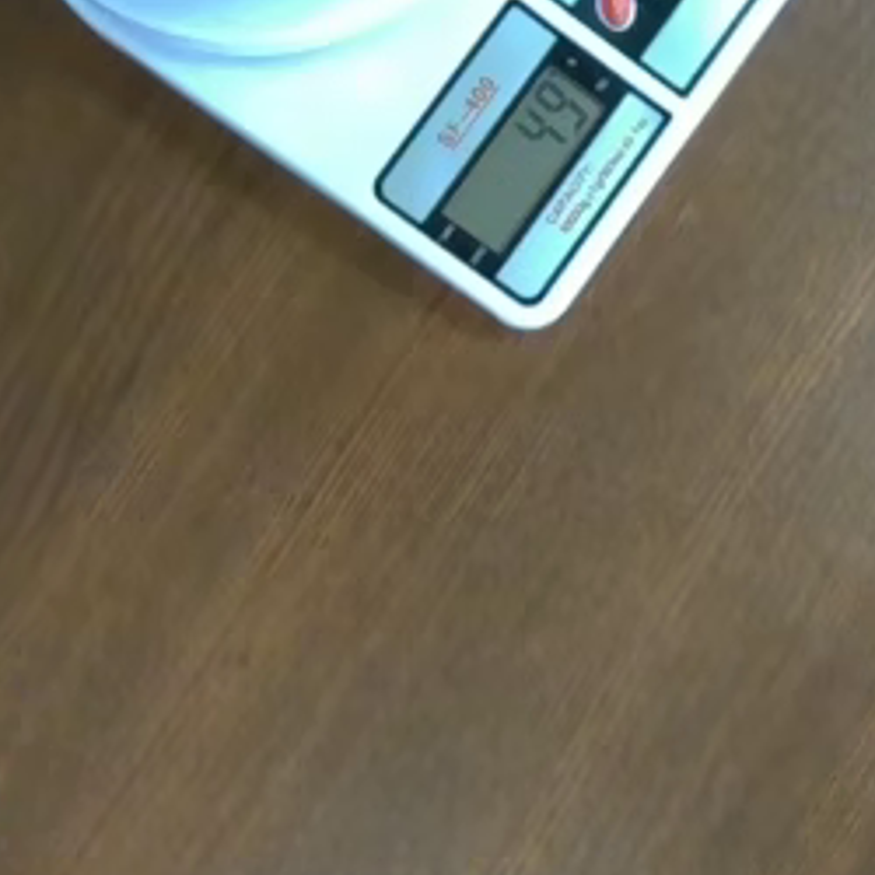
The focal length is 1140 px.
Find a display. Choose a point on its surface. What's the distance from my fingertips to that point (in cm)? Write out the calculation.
Where the fingertips would meet: pixel (516, 772), depth ≈ 9.5 cm
Display: pixel (544, 134), depth ≈ 31.6 cm
Ahead = object depth − fingertip depth = 31.6 − 9.5 = 22.1 cm
Right of the fingertips ≈ 0.5 cm
Down from the fingertips ≈ -9.9 cm
Distance = √(ahead² + right² + down²) = √(22.1² + 0.5² + (-9.9)²) = 24.2 cm
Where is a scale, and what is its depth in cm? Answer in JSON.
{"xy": [474, 75], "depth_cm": 31.3}
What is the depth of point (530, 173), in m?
0.315
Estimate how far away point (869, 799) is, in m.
0.319
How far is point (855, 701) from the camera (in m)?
0.322
